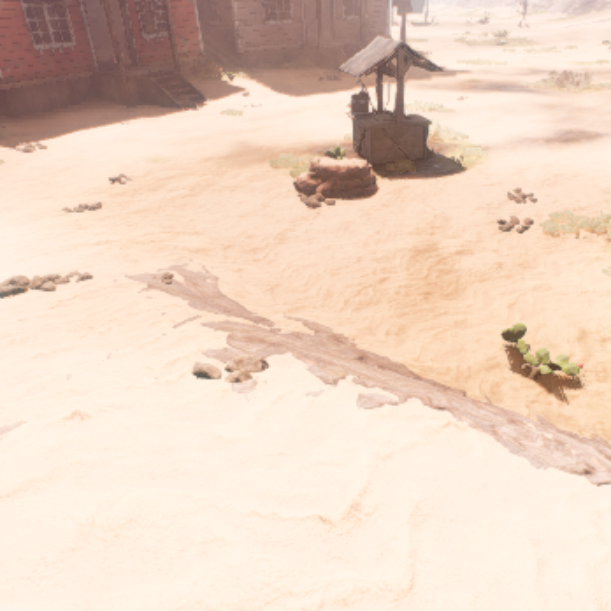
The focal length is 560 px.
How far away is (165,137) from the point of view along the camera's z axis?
15.0 metres

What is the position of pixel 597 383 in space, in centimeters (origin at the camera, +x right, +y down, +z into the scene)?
(287, 76, 520)

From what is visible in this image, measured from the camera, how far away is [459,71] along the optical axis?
76.7 ft

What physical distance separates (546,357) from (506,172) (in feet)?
22.7

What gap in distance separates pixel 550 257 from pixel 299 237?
3.77 meters

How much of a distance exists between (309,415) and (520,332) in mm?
4153

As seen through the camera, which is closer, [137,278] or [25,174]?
[137,278]

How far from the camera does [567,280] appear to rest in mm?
7083

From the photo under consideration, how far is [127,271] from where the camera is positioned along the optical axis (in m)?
6.34

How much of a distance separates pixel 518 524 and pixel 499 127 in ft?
49.2

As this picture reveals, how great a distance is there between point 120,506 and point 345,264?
6750 mm

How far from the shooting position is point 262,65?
24.7 m

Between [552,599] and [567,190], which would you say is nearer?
[552,599]

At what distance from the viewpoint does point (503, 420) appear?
2.19 m

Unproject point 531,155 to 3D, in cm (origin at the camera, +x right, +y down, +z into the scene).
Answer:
(505, -333, 1215)

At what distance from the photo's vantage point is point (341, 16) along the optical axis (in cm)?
2589

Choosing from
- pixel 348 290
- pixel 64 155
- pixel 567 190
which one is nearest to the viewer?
pixel 348 290

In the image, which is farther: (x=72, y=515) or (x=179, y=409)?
(x=179, y=409)

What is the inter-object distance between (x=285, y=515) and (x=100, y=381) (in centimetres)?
131

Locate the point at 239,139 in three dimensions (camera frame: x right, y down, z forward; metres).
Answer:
(-1.57, -4.13, 14.44)

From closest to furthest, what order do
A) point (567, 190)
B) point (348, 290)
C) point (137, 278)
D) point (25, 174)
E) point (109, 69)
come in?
point (137, 278), point (348, 290), point (567, 190), point (25, 174), point (109, 69)

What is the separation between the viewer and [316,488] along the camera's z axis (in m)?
1.41

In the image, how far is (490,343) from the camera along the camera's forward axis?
598 cm
